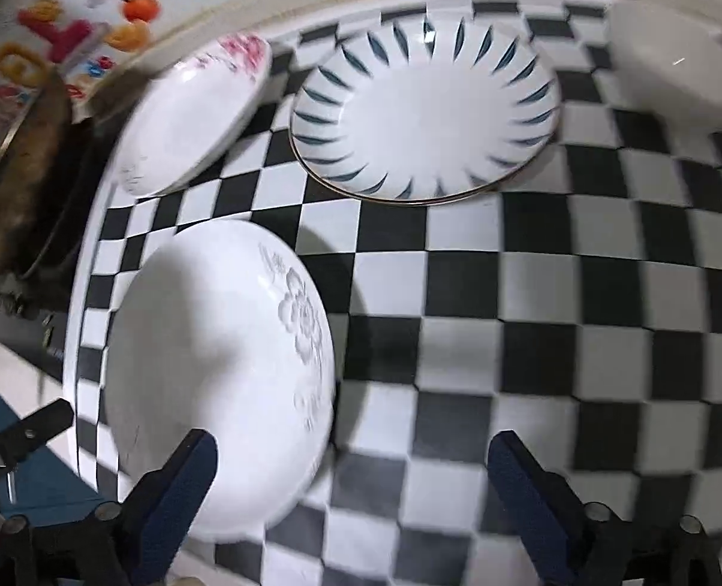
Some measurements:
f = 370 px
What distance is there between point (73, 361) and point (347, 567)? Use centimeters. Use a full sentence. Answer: The actual distance between point (73, 361) and point (347, 567) is close to 35.5 centimeters.
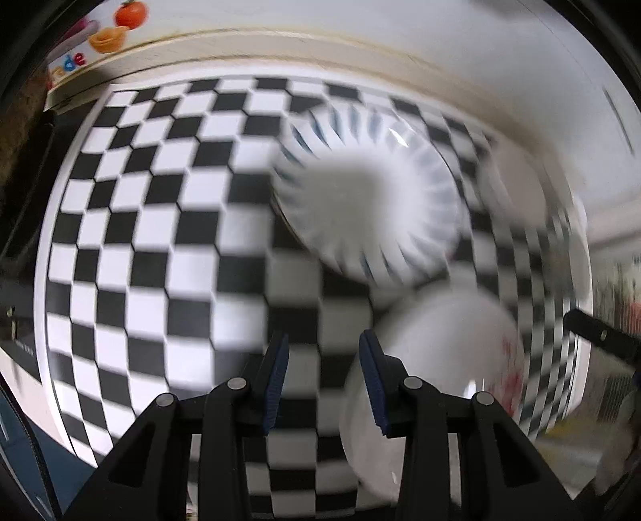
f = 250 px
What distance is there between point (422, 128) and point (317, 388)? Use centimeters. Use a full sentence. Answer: The actual distance between point (422, 128) and point (317, 388) is close to 31.7 centimeters.
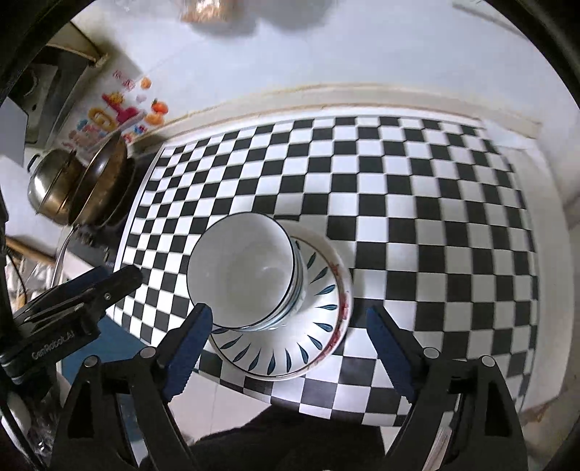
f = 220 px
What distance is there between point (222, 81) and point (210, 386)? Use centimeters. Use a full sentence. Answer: The actual distance between point (222, 81) and point (210, 386) is close to 134.4 centimeters.
